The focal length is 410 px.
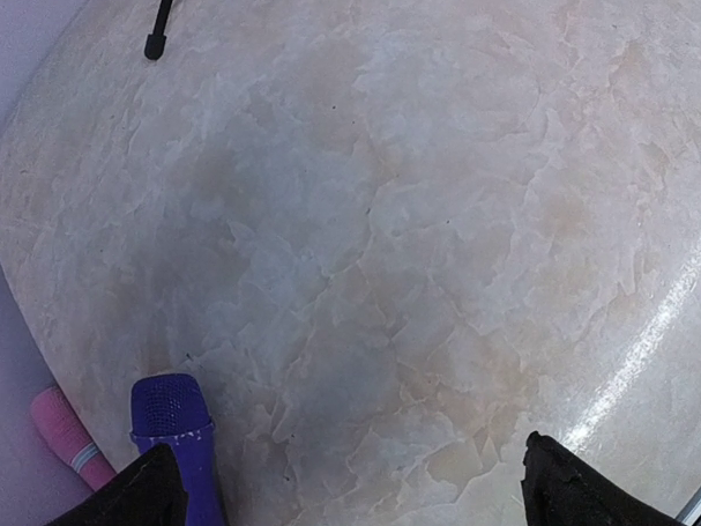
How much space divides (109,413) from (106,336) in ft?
0.185

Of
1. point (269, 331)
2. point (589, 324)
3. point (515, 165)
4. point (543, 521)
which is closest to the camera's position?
point (543, 521)

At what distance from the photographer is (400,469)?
194 millimetres

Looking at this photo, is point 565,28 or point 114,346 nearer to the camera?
point 565,28

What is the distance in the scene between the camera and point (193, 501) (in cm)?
18.5

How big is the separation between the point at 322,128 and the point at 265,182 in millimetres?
47

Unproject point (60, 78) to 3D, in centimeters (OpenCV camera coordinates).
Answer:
(-30.9, -19.8, 32.8)

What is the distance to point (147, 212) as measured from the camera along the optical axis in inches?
10.23

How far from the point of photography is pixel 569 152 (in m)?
0.193

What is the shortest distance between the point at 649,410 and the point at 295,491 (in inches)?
7.84

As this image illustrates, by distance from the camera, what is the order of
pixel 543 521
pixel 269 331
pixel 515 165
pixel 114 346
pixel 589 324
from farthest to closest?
pixel 114 346
pixel 269 331
pixel 515 165
pixel 589 324
pixel 543 521

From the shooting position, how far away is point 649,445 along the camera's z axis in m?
0.160

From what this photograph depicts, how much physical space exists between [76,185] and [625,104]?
40.4cm

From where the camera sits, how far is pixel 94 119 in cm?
29.5

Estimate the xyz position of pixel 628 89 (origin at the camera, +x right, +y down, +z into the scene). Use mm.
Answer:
(164, -102, 187)

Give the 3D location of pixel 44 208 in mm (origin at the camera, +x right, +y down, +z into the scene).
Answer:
(-280, -50, 299)

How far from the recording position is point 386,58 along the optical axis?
229mm

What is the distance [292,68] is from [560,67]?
0.168 m

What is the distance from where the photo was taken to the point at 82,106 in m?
0.305

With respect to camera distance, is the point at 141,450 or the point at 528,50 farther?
the point at 528,50

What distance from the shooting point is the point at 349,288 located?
0.704ft

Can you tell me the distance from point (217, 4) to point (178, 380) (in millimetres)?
287

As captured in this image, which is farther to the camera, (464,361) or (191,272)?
(191,272)
